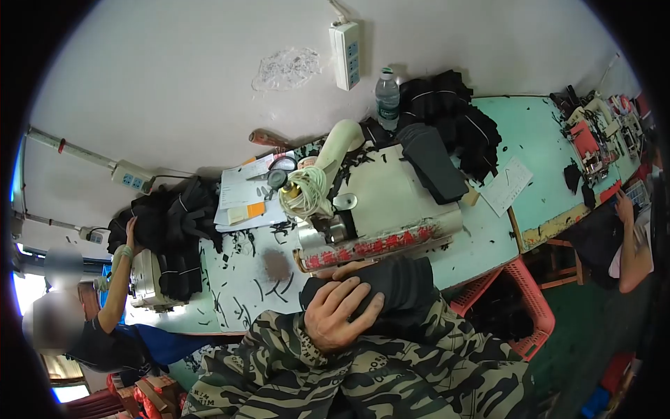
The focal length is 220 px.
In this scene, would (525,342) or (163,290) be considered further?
(525,342)

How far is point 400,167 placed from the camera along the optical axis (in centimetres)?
44.0

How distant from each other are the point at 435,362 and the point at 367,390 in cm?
12.0

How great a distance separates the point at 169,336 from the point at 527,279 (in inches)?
73.14

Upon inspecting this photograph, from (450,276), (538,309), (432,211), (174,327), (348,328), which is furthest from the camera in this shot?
(538,309)

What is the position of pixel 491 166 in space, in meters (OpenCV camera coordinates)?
(0.451, -0.134, 0.495)

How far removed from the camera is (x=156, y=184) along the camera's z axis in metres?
0.546

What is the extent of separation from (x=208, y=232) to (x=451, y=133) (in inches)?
31.25

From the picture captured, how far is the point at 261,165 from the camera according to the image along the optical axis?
67.8cm

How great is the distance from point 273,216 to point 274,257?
12.0cm

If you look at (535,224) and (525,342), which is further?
(525,342)

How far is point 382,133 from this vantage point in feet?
1.963

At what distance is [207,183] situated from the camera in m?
0.617

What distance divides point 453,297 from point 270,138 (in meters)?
1.297

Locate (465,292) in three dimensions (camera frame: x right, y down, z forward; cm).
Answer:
(75.6, 46.5, 100.4)

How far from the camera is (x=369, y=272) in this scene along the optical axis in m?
0.293

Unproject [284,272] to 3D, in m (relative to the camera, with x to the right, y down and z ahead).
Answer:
(-0.148, 0.181, 0.590)

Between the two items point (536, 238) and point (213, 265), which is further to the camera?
point (213, 265)

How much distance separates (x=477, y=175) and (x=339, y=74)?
46.5 cm

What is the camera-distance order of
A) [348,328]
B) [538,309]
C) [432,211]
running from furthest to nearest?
[538,309]
[432,211]
[348,328]

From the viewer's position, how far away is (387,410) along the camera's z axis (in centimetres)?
13.2

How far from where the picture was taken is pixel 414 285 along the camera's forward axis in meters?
0.281

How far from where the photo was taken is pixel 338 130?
0.356 metres
